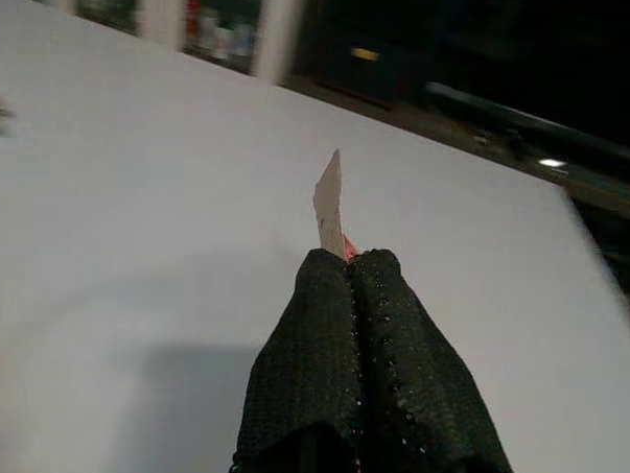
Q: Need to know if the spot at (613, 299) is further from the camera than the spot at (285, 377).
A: yes
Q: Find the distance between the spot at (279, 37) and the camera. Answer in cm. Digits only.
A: 97
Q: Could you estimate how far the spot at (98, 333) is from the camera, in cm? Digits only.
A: 21
